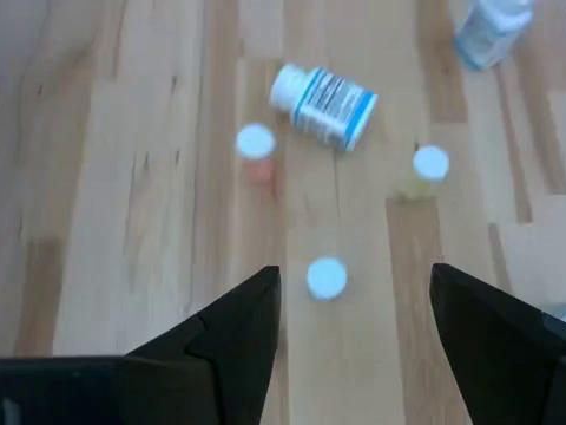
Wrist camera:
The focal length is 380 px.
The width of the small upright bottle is 0.026 m.
